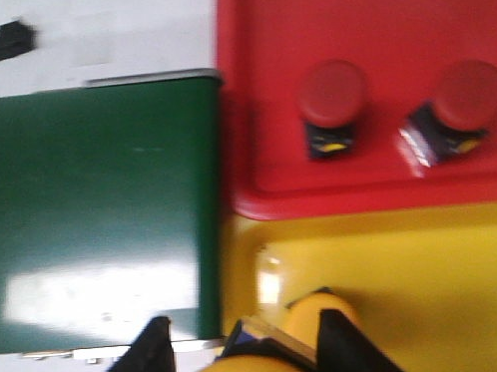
Operator: Because of the yellow tray at pixel <454, 288>, which side of the frame is the safe lane, right or left?
Robot: Left
Operator: Mirror this picture across its horizontal midline: is the red tray at pixel <400, 35> now right or left of centre?
Robot: Right
